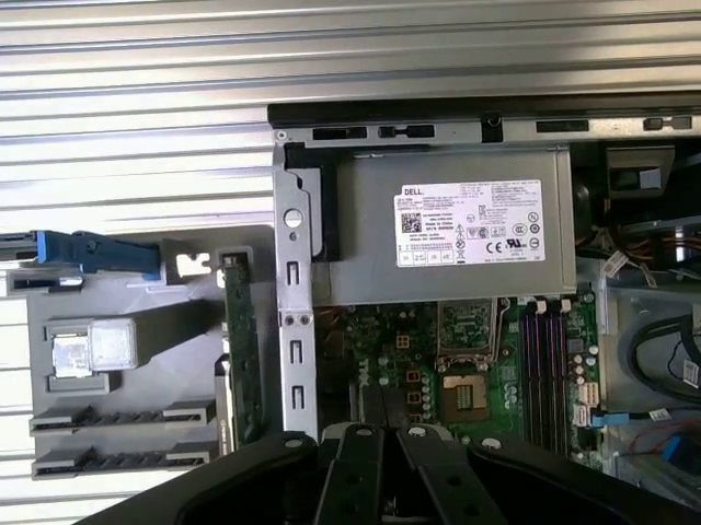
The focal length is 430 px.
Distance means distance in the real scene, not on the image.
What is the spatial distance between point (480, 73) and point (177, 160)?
0.28 metres

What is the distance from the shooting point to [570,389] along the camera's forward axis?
365 mm

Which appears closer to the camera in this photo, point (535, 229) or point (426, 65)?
point (535, 229)

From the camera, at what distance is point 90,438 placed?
37.0cm

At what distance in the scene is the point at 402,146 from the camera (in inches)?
8.55

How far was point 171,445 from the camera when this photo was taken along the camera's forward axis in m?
0.37

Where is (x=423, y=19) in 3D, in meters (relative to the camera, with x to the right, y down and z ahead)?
(0.064, -0.219, 0.379)

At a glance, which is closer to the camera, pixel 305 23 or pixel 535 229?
pixel 535 229

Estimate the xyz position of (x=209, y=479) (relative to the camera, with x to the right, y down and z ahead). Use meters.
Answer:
(-0.030, 0.045, 0.090)

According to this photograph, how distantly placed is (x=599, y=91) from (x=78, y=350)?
0.50 metres

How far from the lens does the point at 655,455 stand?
0.37m

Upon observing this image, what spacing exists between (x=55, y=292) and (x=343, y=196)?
0.30m

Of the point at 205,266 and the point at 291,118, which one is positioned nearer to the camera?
the point at 291,118

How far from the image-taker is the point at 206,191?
0.38 metres

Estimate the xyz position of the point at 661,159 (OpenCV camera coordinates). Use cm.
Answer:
(16.5, -5.8, 22.8)

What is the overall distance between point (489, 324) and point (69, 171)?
0.39m

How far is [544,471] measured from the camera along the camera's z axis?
0.09 metres

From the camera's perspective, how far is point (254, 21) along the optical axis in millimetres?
381

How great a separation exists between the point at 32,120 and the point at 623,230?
505 mm

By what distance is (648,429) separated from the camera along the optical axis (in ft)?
1.23

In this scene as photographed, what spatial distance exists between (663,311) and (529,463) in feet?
1.18
